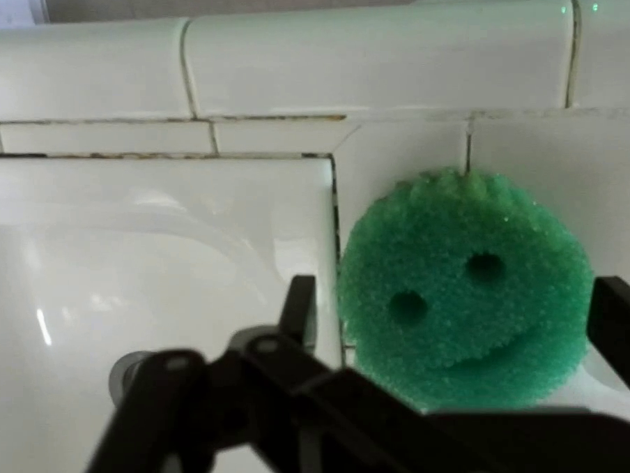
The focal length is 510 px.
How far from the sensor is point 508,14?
18.5 centimetres

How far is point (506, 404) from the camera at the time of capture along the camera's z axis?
192 mm

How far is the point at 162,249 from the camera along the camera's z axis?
50.3 cm

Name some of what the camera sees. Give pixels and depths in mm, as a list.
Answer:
- green sponge [463,312]: 188 mm
- sink [121,284]: 532 mm

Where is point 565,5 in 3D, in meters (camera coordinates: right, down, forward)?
(0.091, -0.084, 0.179)

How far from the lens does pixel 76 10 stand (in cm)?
126.4

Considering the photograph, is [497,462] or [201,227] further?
[201,227]

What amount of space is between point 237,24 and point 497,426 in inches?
7.40

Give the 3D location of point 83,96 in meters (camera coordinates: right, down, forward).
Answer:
(-0.105, -0.064, 0.242)

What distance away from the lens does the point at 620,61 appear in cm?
18.0

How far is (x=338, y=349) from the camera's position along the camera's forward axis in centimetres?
25.3

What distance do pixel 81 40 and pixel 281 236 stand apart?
12.3cm

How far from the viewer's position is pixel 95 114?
244 mm

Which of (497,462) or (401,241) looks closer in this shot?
(497,462)

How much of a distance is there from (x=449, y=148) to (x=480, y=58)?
0.036m

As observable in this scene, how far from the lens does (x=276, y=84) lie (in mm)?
217

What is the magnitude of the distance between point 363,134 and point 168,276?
13.73 inches

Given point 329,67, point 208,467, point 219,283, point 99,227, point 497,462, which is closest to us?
point 497,462
